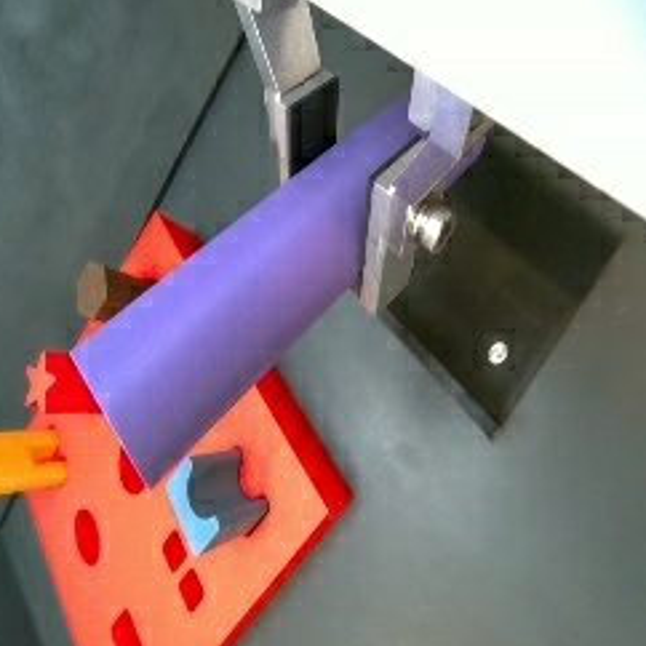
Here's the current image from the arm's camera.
the depth at the spot at pixel (305,551)? Answer: ~0.290 m.
Say how far the spot at pixel (625,537) is from the spot at pixel (46,364). Answer: ~0.390 m.
How far back from the lens is the spot at pixel (625,537)? Answer: ~0.238 m.
What's the range from the camera to the spot at pixel (212,415)? Answer: ~0.115 m.
From this vantage point, how far off is the spot at pixel (399,276)? Answer: ~0.142 m.
Which of the spot at pixel (177,217) or the spot at pixel (492,356) is the shorter distance from the camera? Answer: The spot at pixel (492,356).
What distance separates the spot at pixel (46,364) from the camera? Answer: ~0.304 m.
How far off is the spot at pixel (177,217) from the spot at pixel (212,415)? Answer: ~0.317 m.
